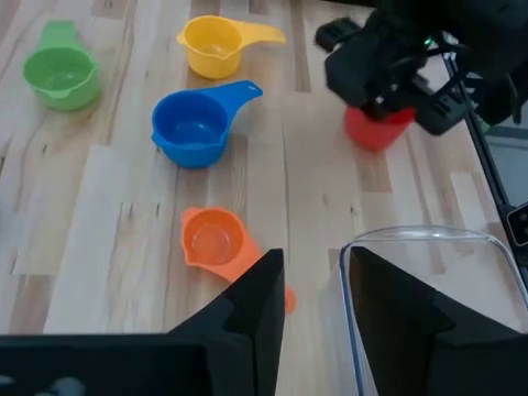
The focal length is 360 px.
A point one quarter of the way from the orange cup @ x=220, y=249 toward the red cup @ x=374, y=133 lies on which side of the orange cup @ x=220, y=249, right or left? Right.
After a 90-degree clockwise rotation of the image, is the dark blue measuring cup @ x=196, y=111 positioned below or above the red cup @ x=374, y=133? Above.
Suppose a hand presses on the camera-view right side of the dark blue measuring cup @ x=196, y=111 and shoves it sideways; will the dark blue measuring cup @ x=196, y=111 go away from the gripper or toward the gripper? Away from the gripper.
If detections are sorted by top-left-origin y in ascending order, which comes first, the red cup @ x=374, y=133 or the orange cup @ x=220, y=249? The red cup.
